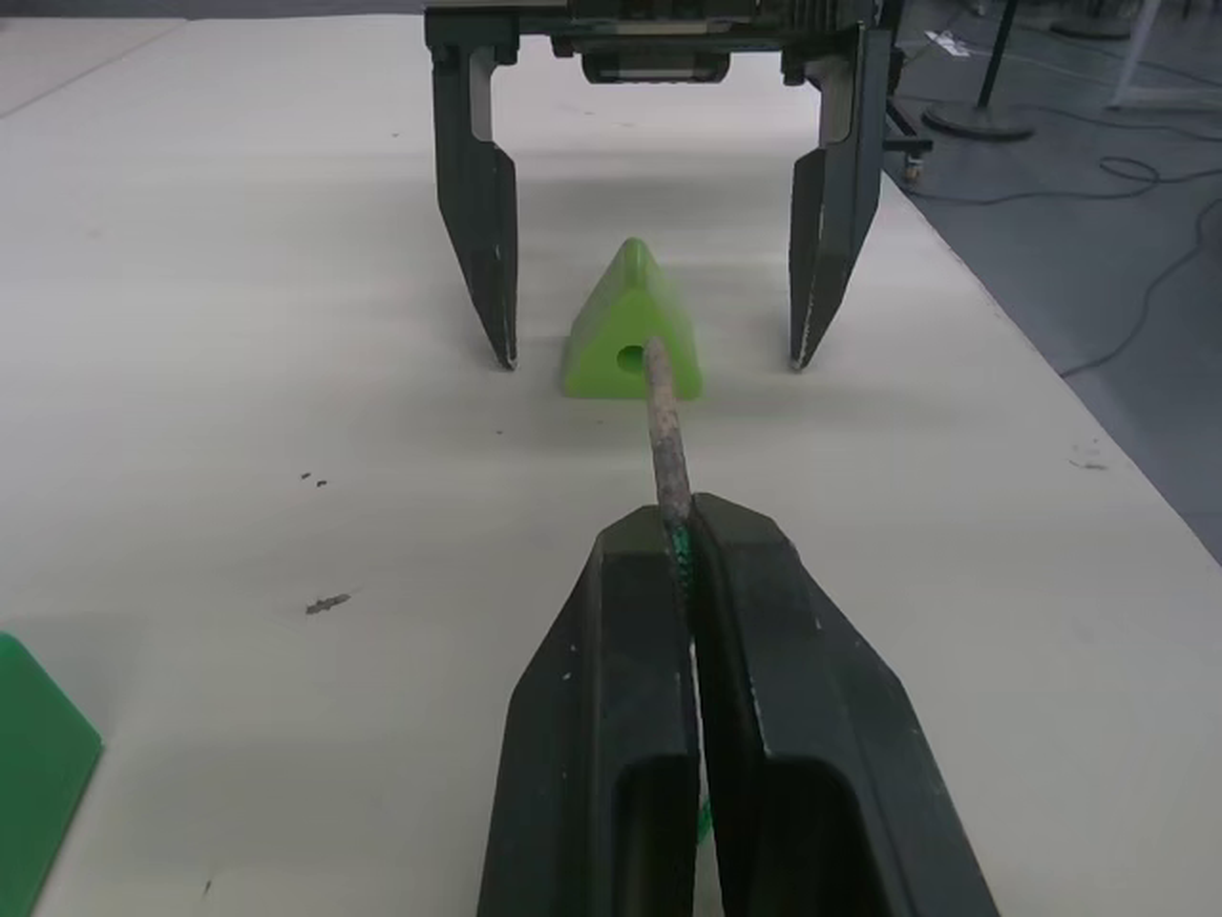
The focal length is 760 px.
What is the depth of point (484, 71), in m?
0.172
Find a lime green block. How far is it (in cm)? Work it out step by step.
Pixel: (631, 310)
Endpoints: (632, 239), (632, 398)
Span in pixels = 398 - 239 = 159 px
Physical span ≈ 3.8 cm
Depth = focal length * physical span / span in pixels = 760 * 3.8 / 159 = 18.2 cm
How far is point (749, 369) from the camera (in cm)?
18.9
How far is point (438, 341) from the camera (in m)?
0.199
